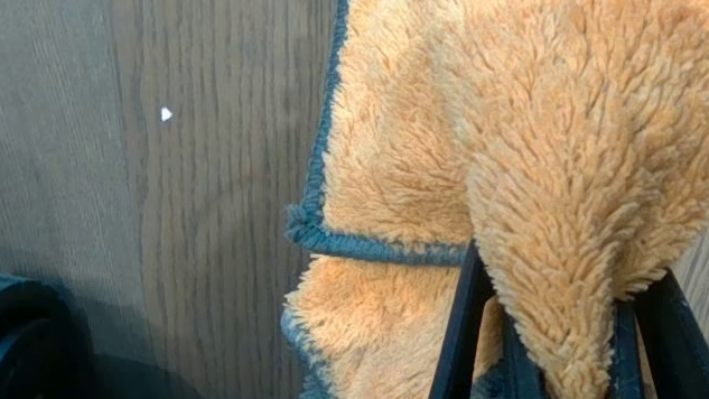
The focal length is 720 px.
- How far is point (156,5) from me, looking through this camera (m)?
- About 0.452 meters.
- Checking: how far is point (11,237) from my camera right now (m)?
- About 0.532 meters.
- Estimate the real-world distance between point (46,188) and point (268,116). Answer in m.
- About 0.161 meters.
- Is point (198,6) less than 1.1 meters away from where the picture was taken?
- Yep.
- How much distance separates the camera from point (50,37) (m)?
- About 0.474 meters.
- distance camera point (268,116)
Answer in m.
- About 0.459 meters.
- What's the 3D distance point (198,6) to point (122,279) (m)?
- About 0.196 meters.
